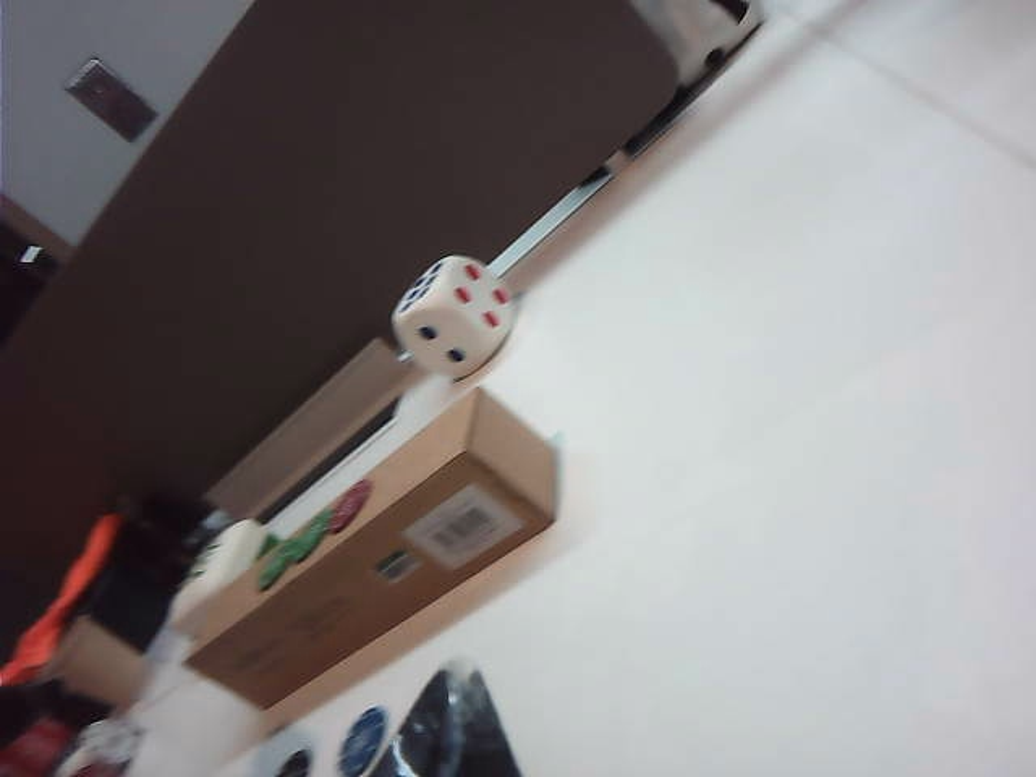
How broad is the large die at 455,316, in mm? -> 105 mm
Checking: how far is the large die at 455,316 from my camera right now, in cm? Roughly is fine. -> 64 cm
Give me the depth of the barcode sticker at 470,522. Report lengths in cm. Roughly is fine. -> 41 cm
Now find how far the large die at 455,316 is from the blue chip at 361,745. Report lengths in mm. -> 347 mm
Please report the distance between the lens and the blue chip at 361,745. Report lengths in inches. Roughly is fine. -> 16 in
